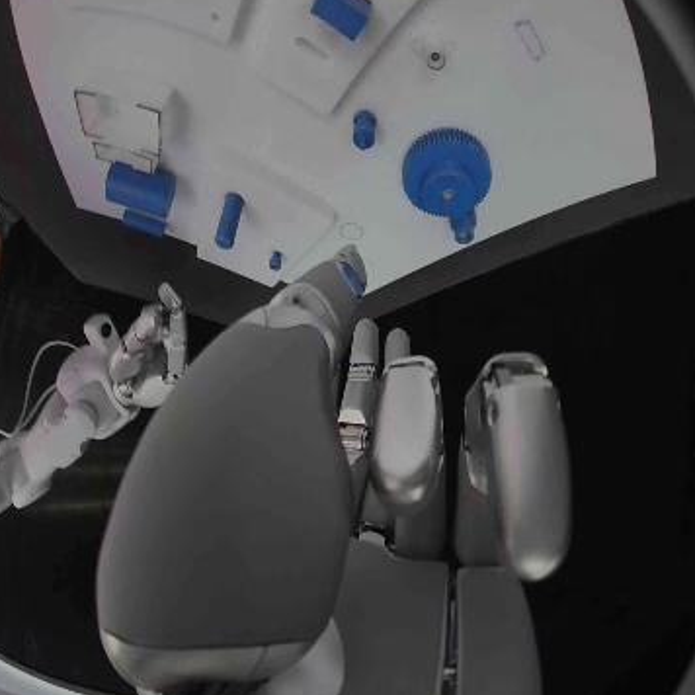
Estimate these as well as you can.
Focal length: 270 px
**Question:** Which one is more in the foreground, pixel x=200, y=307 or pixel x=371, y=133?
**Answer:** Pixel x=371, y=133

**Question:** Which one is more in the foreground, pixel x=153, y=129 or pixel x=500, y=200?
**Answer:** Pixel x=153, y=129

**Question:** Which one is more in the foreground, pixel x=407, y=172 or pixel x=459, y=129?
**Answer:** Pixel x=459, y=129

